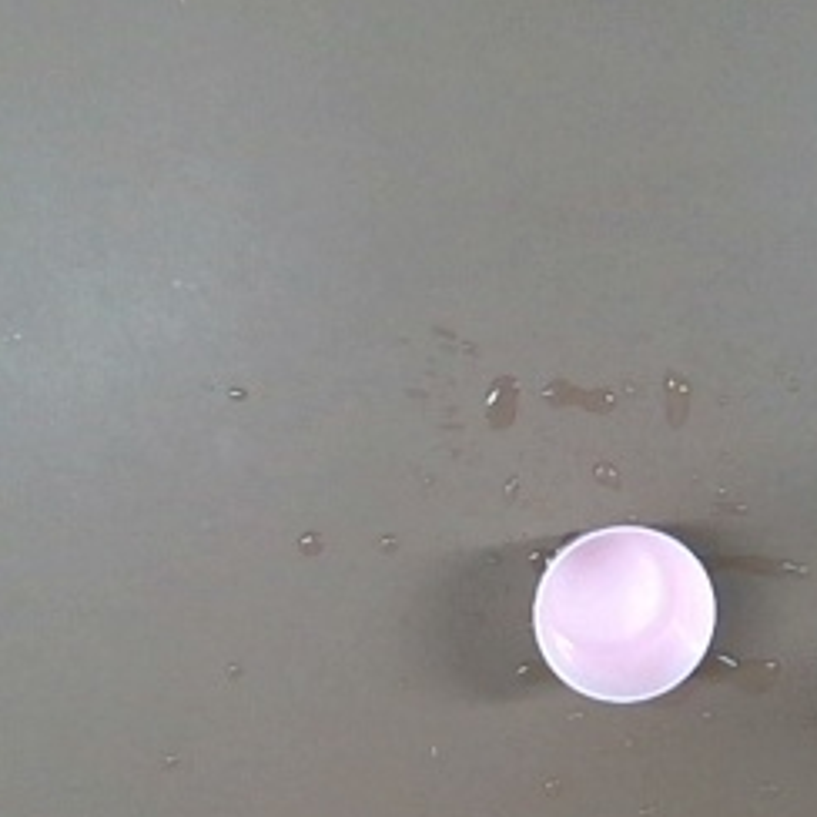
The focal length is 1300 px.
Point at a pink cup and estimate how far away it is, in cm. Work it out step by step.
Pixel: (627, 614)
Opposite edges: (534, 616), (718, 616)
Size in pixels = 718 - 534 = 184 px
Real size ≈ 8.0 cm
Distance = focal length · real size / size in pixels = 1300 · 8.0 / 184 = 56.5 cm
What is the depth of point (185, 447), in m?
0.629
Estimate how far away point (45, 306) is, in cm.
61.9
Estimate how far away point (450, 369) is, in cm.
62.0
